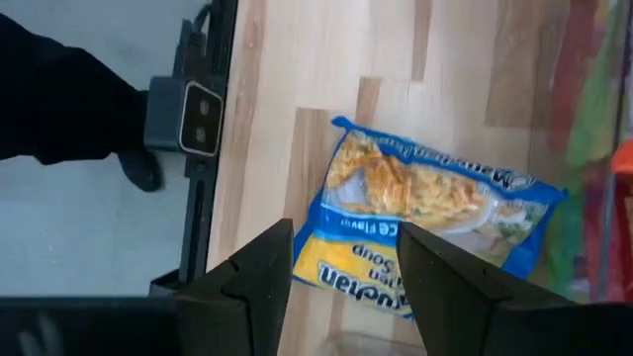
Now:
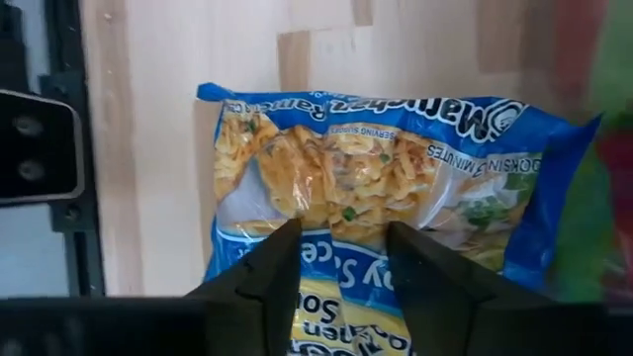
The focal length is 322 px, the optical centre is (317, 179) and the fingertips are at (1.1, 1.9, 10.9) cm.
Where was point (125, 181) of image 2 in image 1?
[239, 152]
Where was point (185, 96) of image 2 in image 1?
[292, 105]
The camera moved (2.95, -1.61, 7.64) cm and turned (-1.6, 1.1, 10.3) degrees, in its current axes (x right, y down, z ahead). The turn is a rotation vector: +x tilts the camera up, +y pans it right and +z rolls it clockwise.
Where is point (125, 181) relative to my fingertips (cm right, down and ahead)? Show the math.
Match in image 1: (239, 152)
Lens distortion: small
Corrected for the turn = (239, 152) rotated by (1.6, -1.1, -10.3) degrees = (228, 158)
Shift in x = 228 - 125 = 103 px
Pixels from centre = 228 - 317 = -89 px
Depth = (focal length * move right - pixels from centre * move ahead) / shift = (322 * 2.95 - (-89) * 7.64) / 103 = (949.9 - (-679.96)) / 103 = 1629.86 / 103 = 15.8 cm
Right of the camera = (x - centre x) * depth / focal length = (125 - 317) * 15.8 / 322 = -9.4 cm
Down from the camera = (y - centre y) * depth / focal length = (181 - 179) * 15.8 / 322 = 0.1 cm
Offset = (right, down, depth) - fingertips = (-9.4, 0.1, 15.8) - (1.1, 1.9, 10.9) = (-10.5, -1.8, 4.9) cm
If I closed now, would that point be between the fingertips? no
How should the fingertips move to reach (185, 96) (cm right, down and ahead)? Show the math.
Match in image 1: (292, 105)
Lens distortion: small
Corrected for the turn = (292, 105) rotated by (1.6, -1.1, -10.3) degrees = (272, 102)
Shift in x = 272 - 185 = 87 px
Pixels from centre = 272 - 317 = -45 px
Depth = (focal length * move right - pixels from centre * move ahead) / shift = (322 * 2.95 - (-45) * 7.64) / 87 = (949.9 - (-343.8)) / 87 = 1293.7 / 87 = 14.9 cm
Right of the camera = (x - centre x) * depth / focal length = (185 - 317) * 14.9 / 322 = -6.1 cm
Down from the camera = (y - centre y) * depth / focal length = (96 - 179) * 14.9 / 322 = -3.8 cm
Offset = (right, down, depth) - fingertips = (-6.1, -3.8, 14.9) - (1.1, 1.9, 10.9) = (-7.2, -5.7, 4.0) cm
If I closed now, would that point be between the fingertips? no
